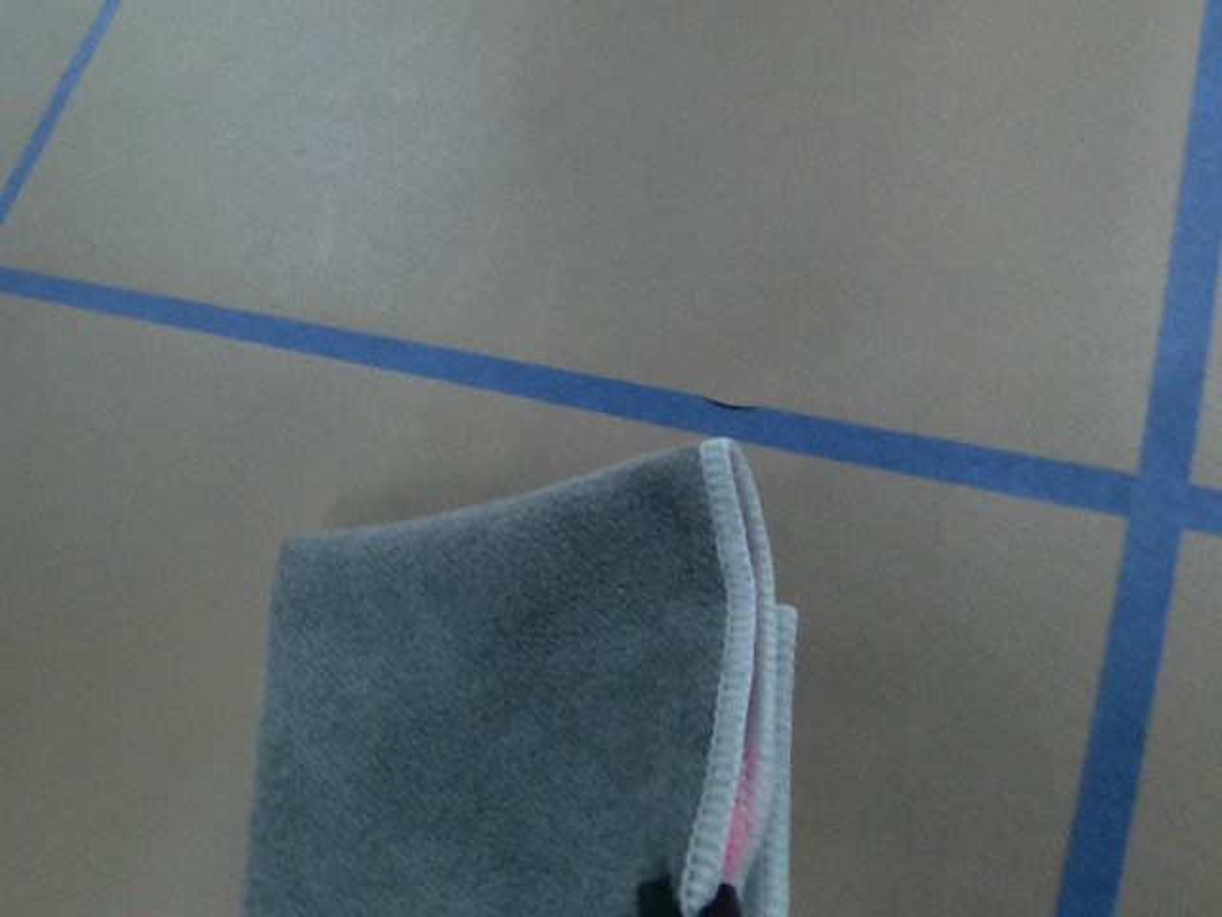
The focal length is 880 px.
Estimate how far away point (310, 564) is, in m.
0.228
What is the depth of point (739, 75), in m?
0.260
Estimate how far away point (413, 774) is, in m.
0.205
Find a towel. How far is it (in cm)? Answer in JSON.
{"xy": [527, 692], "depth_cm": 20.1}
